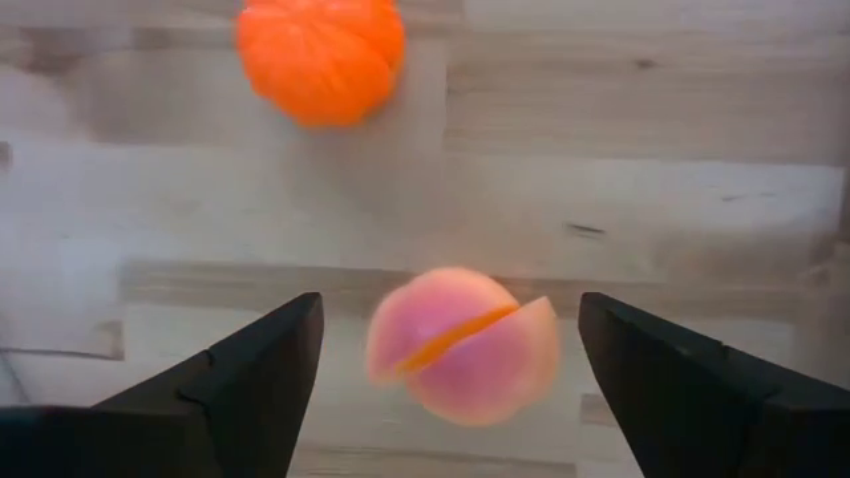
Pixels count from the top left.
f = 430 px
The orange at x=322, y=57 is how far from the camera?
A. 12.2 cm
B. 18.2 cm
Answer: A
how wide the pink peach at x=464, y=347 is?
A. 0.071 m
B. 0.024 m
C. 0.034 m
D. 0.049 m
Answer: A
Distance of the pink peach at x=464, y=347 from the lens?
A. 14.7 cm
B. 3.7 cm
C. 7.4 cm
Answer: A
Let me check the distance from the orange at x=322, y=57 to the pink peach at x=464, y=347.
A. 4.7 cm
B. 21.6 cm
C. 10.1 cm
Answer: C
